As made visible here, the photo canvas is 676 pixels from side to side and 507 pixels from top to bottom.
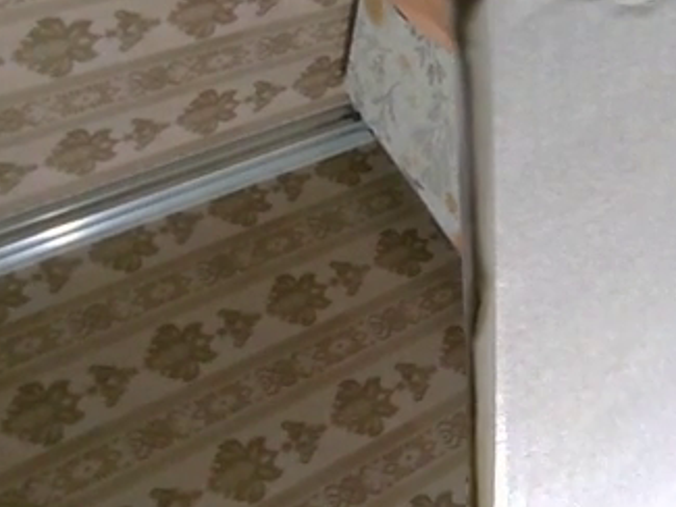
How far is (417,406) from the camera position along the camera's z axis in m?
0.85

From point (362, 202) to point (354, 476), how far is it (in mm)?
333

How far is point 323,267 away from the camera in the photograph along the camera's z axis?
3.058ft

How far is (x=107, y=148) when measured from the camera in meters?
0.88

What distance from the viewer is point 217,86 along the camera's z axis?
0.88 meters

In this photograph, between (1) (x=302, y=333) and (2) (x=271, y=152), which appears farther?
(2) (x=271, y=152)

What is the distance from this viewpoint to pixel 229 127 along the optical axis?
37.31 inches

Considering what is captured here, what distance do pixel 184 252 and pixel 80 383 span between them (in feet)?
0.58

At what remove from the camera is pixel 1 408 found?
0.82 m

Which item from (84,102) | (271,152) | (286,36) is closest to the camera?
(84,102)

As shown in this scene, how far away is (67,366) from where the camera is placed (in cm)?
84.5

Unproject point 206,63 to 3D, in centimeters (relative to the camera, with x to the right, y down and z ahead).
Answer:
(-12.8, -19.0, 84.6)

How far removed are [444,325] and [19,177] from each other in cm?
45.6

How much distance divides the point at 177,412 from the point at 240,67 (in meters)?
0.36

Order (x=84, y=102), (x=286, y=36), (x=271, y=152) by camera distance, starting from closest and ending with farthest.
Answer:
1. (x=84, y=102)
2. (x=286, y=36)
3. (x=271, y=152)

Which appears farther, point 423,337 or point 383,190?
point 383,190

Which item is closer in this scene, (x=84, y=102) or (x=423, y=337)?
(x=84, y=102)

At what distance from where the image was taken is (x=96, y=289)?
0.89 metres

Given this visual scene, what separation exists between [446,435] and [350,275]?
21.2 cm

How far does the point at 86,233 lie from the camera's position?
91.3 cm

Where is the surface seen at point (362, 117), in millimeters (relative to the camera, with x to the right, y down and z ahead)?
(31, -156, 946)

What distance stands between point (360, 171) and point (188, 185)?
20.6 cm

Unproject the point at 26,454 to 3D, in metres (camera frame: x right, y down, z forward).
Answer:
(-0.284, 0.186, 0.798)
